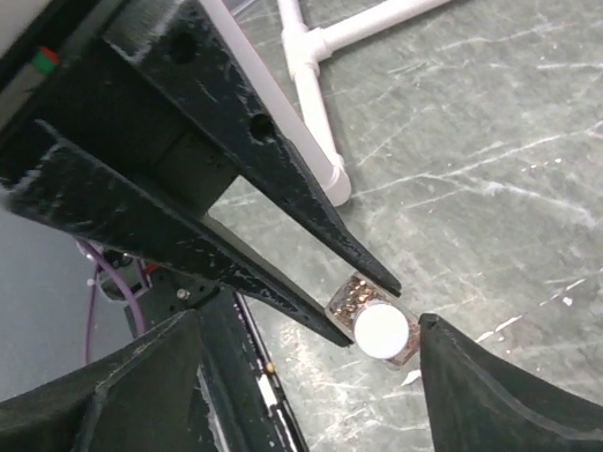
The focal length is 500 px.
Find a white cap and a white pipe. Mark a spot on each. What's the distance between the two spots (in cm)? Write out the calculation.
White cap: pixel (379, 324), depth ≈ 14.2 cm
White pipe: pixel (345, 34), depth ≈ 54.6 cm
Offset across the image ≈ 26.3 cm
Depth offset = 54.6 − 14.2 = 40.4 cm
Distance = √(offset across the image² + depth offset²) = √(26.3² + 40.4²) = 48.2 cm
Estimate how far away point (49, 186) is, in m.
0.12
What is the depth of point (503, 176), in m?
0.46
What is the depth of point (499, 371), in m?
0.10
